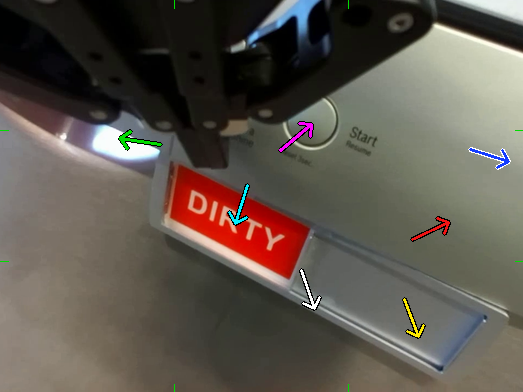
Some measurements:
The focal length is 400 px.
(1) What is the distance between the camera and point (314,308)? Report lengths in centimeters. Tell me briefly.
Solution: Seen from the camera, point (314,308) lies at a depth of 20.3 centimeters.
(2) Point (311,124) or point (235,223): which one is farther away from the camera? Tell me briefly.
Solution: From the camera's viewpoint, the farther of point (311,124) and point (235,223) is point (235,223).
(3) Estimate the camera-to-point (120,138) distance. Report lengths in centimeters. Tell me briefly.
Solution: In camera coordinates, point (120,138) has a depth of 22.0 centimeters.
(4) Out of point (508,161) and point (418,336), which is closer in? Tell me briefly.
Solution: Looking at point (508,161) and point (418,336), the camera sits closer to point (508,161).
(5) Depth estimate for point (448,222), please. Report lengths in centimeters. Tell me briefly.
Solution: From the viewpoint of this photo, point (448,222) is 15.5 centimeters away.
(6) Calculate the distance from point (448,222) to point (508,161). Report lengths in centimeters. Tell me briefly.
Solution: Point (508,161) lies at a distance from point (448,222) of about 3.1 centimeters.
